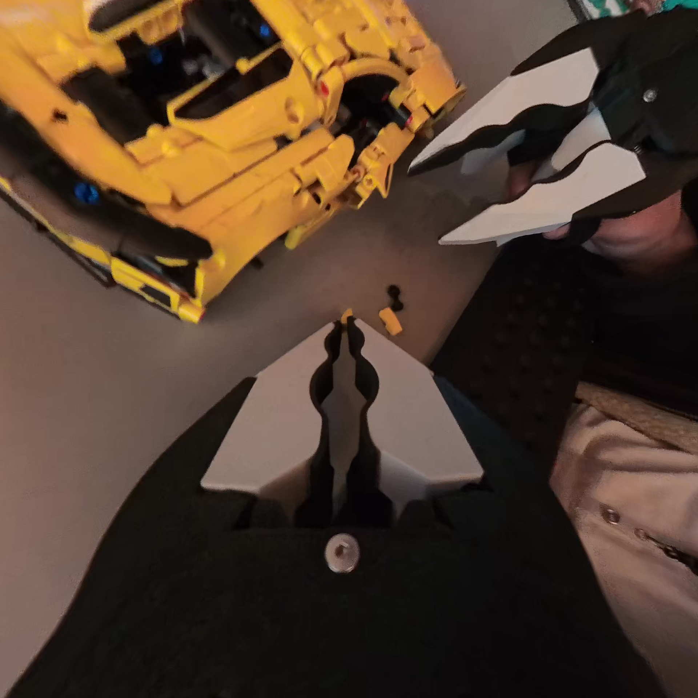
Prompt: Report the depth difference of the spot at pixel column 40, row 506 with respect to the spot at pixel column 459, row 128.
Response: -47 mm

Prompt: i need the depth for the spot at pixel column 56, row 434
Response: 109 mm

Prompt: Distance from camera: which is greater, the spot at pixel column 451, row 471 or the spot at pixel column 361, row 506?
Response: the spot at pixel column 361, row 506

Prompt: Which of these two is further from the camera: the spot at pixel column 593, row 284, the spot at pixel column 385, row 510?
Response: the spot at pixel column 593, row 284

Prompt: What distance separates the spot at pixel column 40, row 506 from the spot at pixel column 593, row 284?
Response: 381 mm

